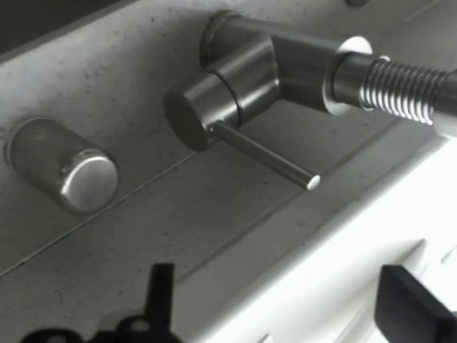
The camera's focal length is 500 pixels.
Input: If the short metal cap at x=63, y=166 had been mistakenly moved to exactly where the steel faucet is, which way would it need to go back in the image, right or left?
Output: Left
Input: Which way in the image should the short metal cap at x=63, y=166 be dragged so it ends up nearer the steel faucet, left or right?
Output: Right
Input: Rotating the picture 90 degrees counterclockwise, which would sit farther right, the short metal cap at x=63, y=166 or the steel faucet?
Output: The short metal cap
